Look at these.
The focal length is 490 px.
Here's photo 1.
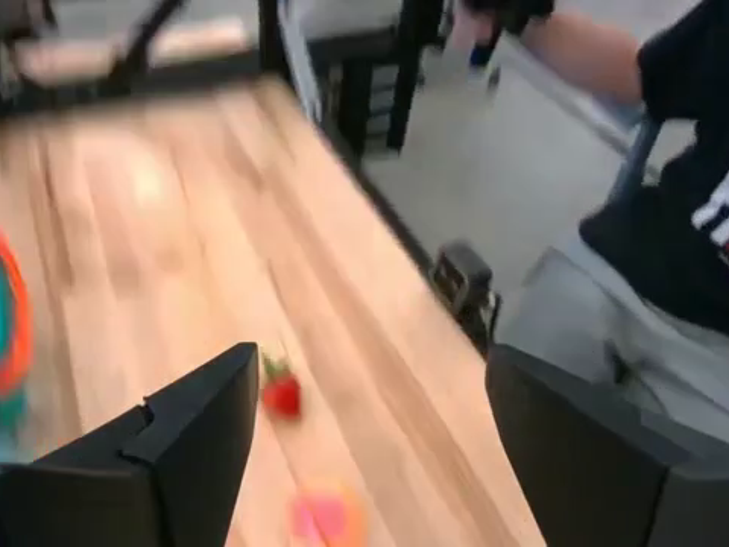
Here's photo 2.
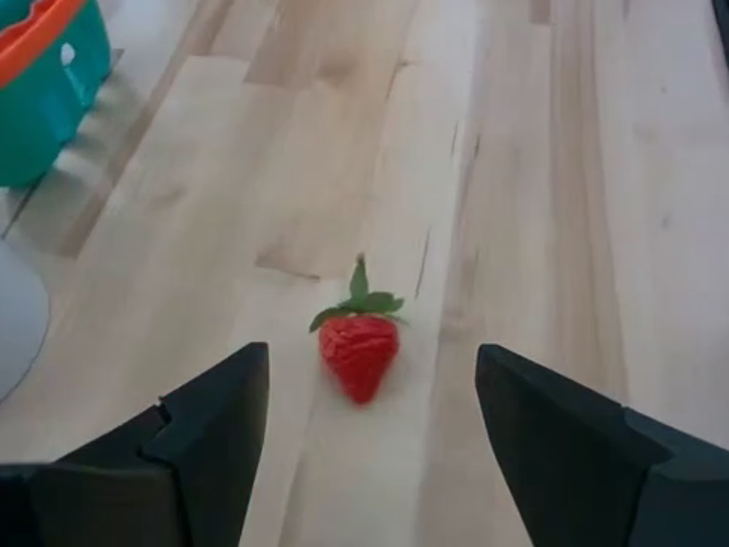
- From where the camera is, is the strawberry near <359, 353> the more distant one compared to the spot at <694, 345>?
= No.
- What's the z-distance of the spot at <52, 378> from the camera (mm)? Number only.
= 204
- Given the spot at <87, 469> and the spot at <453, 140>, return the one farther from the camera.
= spot at <453, 140>
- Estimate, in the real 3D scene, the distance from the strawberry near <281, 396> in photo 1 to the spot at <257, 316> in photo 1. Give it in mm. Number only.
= 94
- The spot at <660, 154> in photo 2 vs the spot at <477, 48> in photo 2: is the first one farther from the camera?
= No.
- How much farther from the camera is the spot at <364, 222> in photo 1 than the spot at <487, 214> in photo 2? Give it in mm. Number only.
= 280
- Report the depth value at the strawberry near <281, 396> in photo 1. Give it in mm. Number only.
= 372
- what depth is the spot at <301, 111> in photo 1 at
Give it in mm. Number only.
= 674
